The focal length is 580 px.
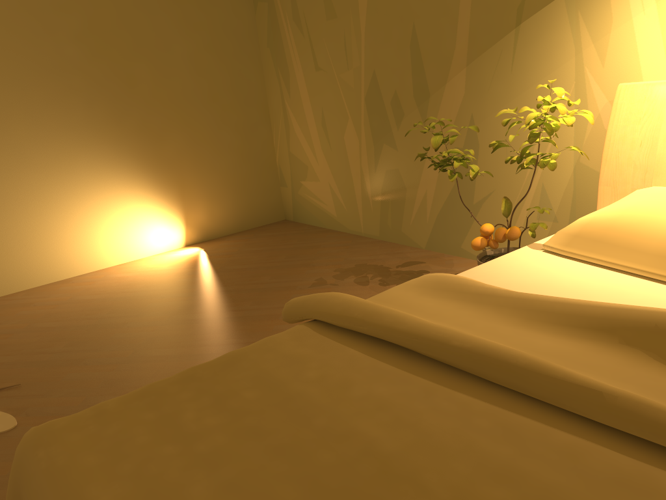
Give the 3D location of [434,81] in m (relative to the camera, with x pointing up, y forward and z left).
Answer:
(0.91, 3.10, -0.55)

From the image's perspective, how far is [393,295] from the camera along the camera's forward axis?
1.67 m

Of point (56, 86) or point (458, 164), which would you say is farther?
point (56, 86)

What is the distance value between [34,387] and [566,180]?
2452mm

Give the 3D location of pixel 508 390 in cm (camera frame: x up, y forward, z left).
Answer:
(-27, 112, -34)

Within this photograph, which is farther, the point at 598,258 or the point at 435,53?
the point at 435,53

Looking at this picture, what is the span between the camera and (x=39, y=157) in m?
3.63

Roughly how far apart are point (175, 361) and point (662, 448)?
1920 millimetres

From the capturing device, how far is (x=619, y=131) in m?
2.23

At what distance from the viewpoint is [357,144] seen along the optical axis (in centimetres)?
377

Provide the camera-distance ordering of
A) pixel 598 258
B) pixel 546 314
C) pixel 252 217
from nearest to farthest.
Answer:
pixel 546 314 → pixel 598 258 → pixel 252 217

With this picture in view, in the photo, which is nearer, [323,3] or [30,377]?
[30,377]

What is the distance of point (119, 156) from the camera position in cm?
392

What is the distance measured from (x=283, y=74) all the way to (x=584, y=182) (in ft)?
8.04

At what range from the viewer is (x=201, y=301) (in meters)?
3.09

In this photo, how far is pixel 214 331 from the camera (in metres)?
2.67

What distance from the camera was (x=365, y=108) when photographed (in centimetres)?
361

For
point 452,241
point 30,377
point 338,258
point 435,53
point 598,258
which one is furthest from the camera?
point 338,258

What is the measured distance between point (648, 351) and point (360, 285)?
1936 mm

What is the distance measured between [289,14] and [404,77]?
120 centimetres

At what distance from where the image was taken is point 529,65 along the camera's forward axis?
262cm

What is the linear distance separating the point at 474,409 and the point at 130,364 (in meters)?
1.78

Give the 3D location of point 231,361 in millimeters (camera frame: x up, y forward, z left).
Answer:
(-265, 1368, 241)
